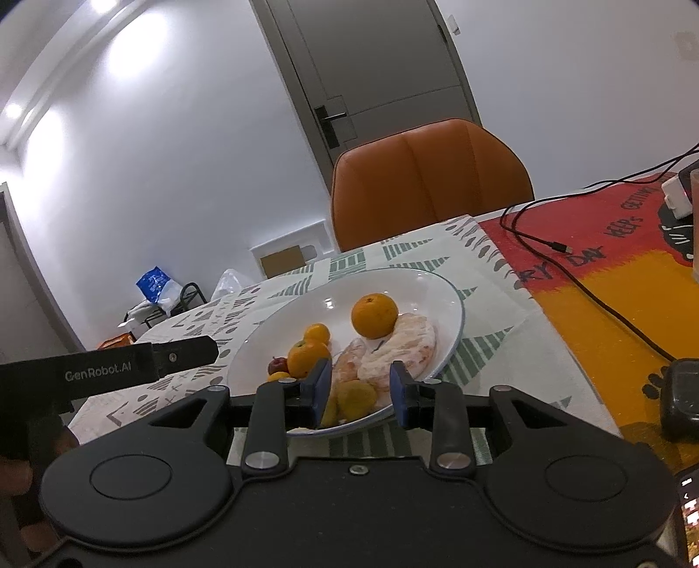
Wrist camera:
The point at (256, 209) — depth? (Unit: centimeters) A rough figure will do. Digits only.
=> 172
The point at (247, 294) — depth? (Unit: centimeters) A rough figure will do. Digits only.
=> 55
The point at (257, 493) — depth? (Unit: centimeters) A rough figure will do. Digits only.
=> 5
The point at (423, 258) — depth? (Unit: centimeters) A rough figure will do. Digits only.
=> 42
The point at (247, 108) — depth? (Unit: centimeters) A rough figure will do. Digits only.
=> 147
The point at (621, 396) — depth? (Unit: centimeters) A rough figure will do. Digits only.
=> 15
